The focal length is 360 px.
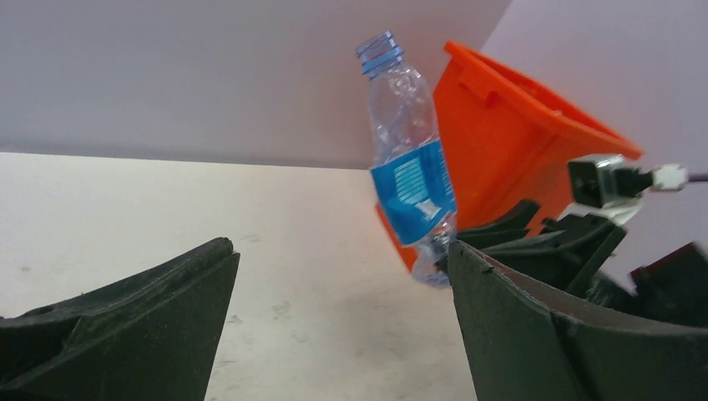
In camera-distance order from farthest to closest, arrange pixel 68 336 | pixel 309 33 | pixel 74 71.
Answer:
pixel 309 33 → pixel 74 71 → pixel 68 336

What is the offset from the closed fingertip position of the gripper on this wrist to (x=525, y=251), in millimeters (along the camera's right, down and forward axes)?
(128, 16, 106)

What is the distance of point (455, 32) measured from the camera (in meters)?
0.808

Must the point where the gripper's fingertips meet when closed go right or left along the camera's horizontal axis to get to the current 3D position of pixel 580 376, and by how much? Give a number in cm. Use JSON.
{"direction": "right", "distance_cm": 4.5}

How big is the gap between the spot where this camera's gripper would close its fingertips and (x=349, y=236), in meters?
0.569

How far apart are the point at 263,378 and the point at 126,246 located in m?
0.260

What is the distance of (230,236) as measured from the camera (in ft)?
1.924

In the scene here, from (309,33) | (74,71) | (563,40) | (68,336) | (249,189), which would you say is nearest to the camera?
(68,336)

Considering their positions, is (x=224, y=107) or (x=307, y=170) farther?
(x=307, y=170)

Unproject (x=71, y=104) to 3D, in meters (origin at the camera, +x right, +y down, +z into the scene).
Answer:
(-0.419, -0.151, 0.533)

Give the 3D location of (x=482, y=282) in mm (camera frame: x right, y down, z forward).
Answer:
(40, 24, 110)

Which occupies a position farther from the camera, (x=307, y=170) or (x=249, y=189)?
(x=307, y=170)

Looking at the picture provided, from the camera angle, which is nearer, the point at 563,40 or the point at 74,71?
the point at 74,71

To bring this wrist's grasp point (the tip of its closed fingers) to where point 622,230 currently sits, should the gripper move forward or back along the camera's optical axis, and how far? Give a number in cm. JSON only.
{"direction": "forward", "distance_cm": 9.7}

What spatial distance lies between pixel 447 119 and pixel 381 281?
1.032 ft

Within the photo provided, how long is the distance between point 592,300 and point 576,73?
0.634m

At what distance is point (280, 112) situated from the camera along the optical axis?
0.725m

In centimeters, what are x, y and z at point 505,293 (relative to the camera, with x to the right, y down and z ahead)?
(3.9, 2.3, 9.2)

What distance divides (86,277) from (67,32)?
32.4 cm

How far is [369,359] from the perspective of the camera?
52.0 cm

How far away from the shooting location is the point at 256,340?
470mm

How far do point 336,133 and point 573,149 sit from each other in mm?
488

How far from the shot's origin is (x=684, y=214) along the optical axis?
1.990 ft

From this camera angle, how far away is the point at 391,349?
55.0 centimetres

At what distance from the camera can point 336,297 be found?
22.94 inches

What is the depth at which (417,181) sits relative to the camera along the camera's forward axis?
270mm

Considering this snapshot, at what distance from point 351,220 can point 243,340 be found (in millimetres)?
360
